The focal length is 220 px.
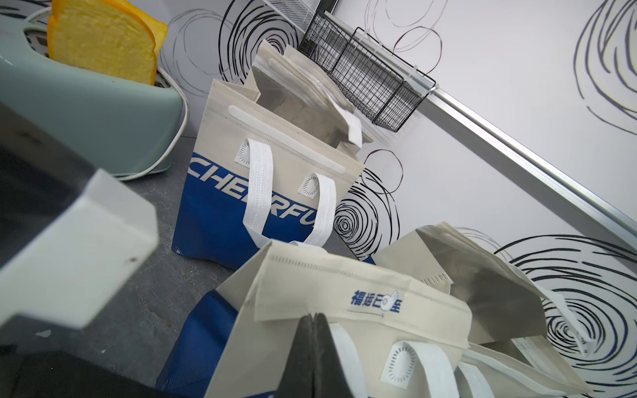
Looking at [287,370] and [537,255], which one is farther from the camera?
[537,255]

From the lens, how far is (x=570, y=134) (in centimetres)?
40.8

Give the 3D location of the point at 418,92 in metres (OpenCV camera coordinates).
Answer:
(0.244, -0.227, 0.511)

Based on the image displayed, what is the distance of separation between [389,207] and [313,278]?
557 mm

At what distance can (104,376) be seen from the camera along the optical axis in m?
0.091

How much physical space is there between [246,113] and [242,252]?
7.57 inches

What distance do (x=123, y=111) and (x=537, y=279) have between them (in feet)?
2.615

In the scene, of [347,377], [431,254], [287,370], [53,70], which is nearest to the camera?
[287,370]

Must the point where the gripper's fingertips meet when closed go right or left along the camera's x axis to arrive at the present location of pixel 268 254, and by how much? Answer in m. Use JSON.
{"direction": "left", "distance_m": 0.021}

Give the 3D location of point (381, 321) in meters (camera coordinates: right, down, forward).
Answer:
(0.042, 0.070, 0.134)

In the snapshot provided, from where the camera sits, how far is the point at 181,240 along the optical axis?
1.089 feet

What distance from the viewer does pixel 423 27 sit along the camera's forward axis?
0.539 metres

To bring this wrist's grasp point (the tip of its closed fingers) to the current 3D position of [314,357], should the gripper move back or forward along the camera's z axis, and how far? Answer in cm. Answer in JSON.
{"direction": "back", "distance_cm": 2.6}

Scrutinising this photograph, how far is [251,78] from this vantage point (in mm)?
280

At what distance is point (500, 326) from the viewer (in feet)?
0.882

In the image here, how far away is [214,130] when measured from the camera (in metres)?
0.243

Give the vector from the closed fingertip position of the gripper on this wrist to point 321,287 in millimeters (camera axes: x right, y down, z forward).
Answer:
(5, -7, 20)

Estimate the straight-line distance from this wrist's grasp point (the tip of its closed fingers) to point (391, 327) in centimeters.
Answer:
7.0

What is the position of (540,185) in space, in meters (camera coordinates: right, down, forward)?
(0.454, -0.024, 0.441)

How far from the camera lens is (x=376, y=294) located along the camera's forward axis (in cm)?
13.0

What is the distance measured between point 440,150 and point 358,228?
0.295 metres

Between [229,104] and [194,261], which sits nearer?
[229,104]

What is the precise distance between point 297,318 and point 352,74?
0.642m

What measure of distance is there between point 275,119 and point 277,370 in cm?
20.8

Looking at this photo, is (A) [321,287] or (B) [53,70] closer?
(A) [321,287]

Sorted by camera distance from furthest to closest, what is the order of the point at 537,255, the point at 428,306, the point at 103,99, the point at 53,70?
the point at 537,255 → the point at 103,99 → the point at 53,70 → the point at 428,306

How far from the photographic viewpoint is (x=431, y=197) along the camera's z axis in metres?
0.561
